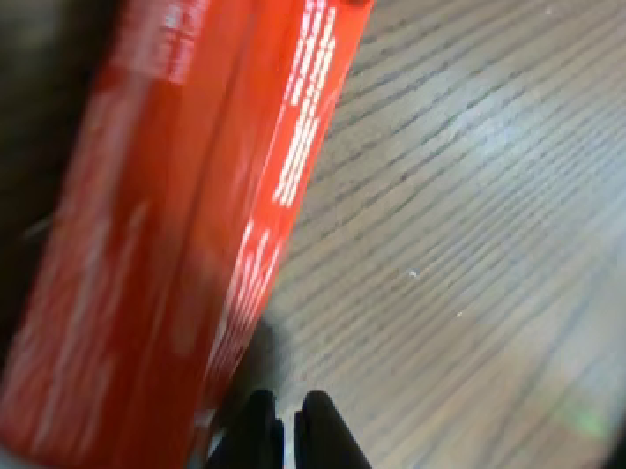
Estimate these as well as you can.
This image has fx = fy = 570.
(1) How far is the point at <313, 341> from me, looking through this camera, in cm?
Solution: 10.3 cm
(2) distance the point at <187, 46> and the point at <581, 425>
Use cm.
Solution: 27.5 cm
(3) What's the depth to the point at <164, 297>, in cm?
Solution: 6.9 cm
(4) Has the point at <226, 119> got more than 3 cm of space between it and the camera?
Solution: yes
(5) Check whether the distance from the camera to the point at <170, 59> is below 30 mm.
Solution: no
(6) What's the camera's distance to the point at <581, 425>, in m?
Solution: 0.272 m
